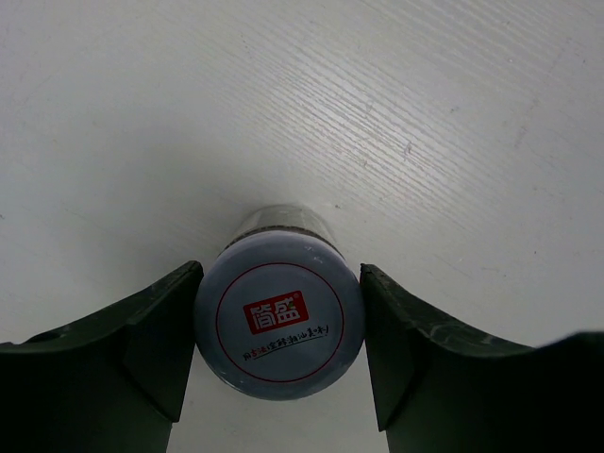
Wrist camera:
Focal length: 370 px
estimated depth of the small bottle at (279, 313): 12.2 centimetres
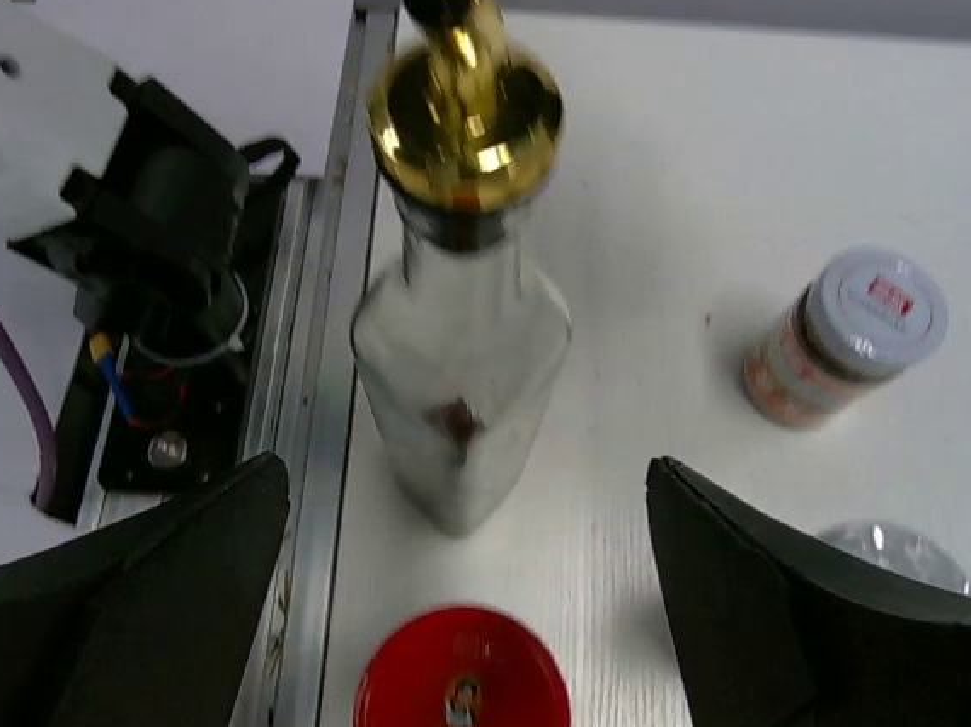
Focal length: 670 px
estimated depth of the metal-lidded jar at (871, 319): 30.2 centimetres
